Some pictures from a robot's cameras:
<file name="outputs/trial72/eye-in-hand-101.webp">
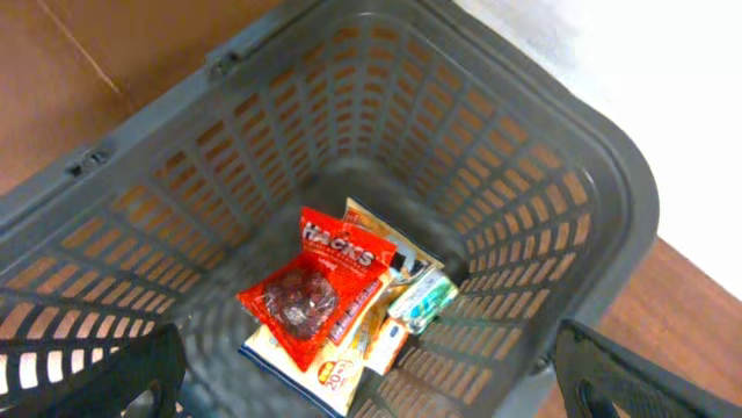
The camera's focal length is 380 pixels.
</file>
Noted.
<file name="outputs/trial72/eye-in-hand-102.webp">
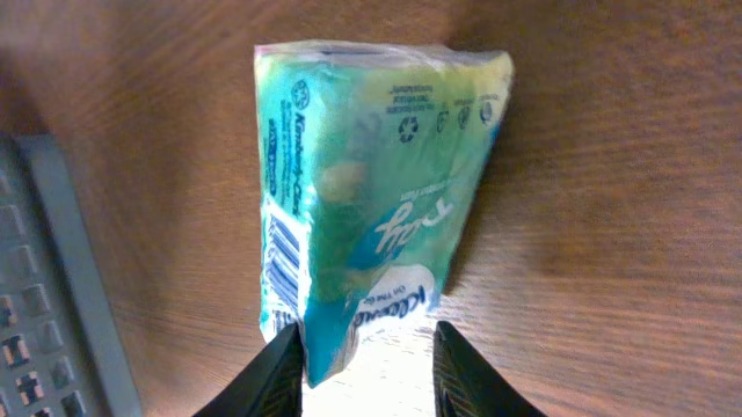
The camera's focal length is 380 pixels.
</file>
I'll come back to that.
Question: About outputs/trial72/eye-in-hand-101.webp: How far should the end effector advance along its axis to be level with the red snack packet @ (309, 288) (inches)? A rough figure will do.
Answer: 10in

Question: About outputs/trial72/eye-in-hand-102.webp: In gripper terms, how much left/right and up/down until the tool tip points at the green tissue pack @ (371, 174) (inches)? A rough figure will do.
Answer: right: 0in and up: 2in

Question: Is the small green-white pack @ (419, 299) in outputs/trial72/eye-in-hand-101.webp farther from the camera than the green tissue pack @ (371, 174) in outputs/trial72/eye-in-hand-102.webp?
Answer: yes

